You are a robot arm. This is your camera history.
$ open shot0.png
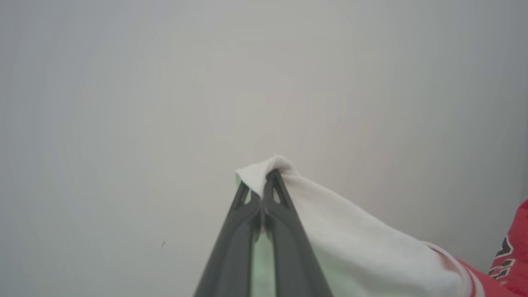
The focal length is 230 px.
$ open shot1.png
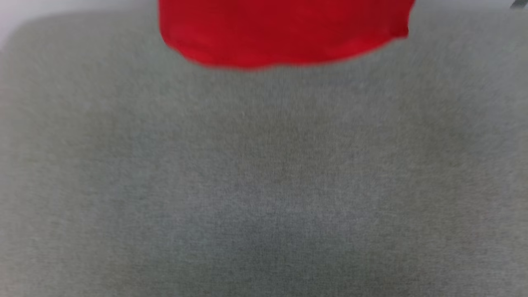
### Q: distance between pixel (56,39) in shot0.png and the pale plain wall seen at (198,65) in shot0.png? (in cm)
Between pixel (56,39) in shot0.png and the pale plain wall seen at (198,65) in shot0.png, the distance is 22.1 centimetres.

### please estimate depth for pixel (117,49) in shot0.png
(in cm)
The z-distance from the camera to pixel (117,49) in shot0.png is 35.5 centimetres.

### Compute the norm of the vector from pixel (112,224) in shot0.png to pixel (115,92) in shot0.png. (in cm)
Pixel (115,92) in shot0.png lies at a distance from pixel (112,224) in shot0.png of about 20.8 centimetres.

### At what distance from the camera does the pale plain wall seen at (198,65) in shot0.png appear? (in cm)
From the lens, the pale plain wall seen at (198,65) in shot0.png is about 37.7 centimetres away.

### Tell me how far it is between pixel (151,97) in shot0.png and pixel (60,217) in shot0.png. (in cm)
Measured in 3D, the distance from pixel (151,97) in shot0.png to pixel (60,217) in shot0.png is 23.3 centimetres.

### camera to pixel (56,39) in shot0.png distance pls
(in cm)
The distance between the lens and pixel (56,39) in shot0.png is 34.1 centimetres.

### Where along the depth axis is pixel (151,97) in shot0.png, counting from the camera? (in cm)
The camera is separated from pixel (151,97) in shot0.png by 37.1 centimetres.

